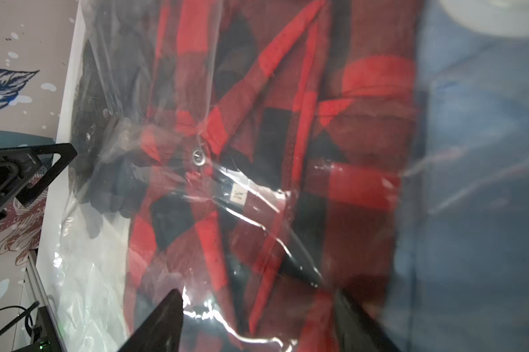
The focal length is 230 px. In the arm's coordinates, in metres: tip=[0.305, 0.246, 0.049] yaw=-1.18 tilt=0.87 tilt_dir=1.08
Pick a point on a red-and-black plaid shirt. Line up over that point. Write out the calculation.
Red-and-black plaid shirt: pixel (304, 38)
Where the gripper would land: (276, 289)
Gap right in the picture ~ 0.022 m
Gap up in the picture ~ 0.109 m
Picture right, in the arm's axes = (cos(yaw), sin(yaw)) = (cos(-1.18), sin(-1.18)) = (0.381, -0.925)
Picture up, in the arm's axes = (-sin(yaw), cos(yaw)) = (0.925, 0.381)
Move = gap right * picture right + gap up * picture up = 0.022 * (0.381, -0.925) + 0.109 * (0.925, 0.381) = (0.109, 0.021) m
Goal = tip + move = (0.305, 0.246) + (0.109, 0.021) = (0.414, 0.267) m
Length of the move = sqrt(0.109**2 + 0.021**2) = 0.111 m
Lined up before the move (within 0.02 m)? 0.111 >= 0.02, so no
